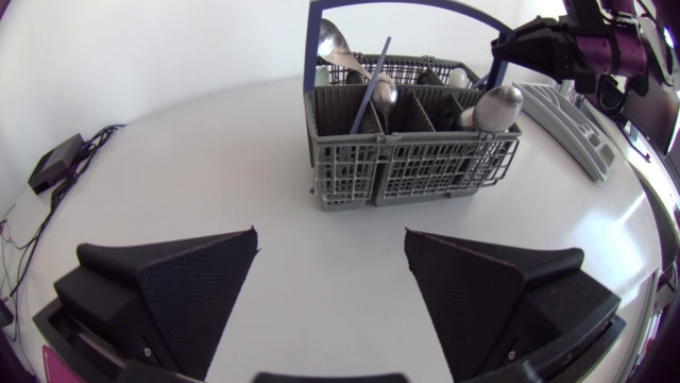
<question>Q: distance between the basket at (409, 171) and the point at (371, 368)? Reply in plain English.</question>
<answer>The distance is about 19.5 cm.</answer>
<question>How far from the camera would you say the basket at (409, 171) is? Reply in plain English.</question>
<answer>Its depth is about 24.1 cm.</answer>
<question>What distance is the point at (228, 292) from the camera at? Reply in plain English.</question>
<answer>Its depth is about 7.7 cm.</answer>
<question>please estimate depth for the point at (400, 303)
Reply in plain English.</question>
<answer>Its depth is about 19.5 cm.</answer>
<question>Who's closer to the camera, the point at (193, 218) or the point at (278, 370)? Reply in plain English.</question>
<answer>The point at (278, 370), it seems.</answer>
